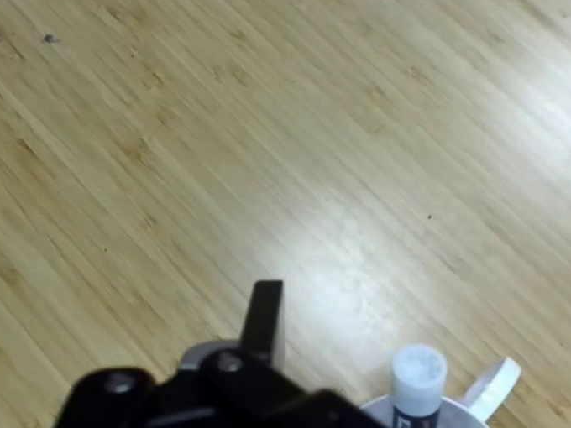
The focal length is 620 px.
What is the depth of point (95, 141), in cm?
34.3
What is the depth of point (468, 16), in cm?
35.6
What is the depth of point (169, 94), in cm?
34.9
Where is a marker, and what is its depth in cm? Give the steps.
Position in the image: (419, 363)
Opposite edges: (390, 393), (442, 395)
Size in pixels = sqrt((442 - 390)^2 + (395 - 393)^2) = 52 px
Real size: about 1.7 cm
Depth = focal length * real size / size in pixels = 620 * 1.7 / 52 = 20.3 cm
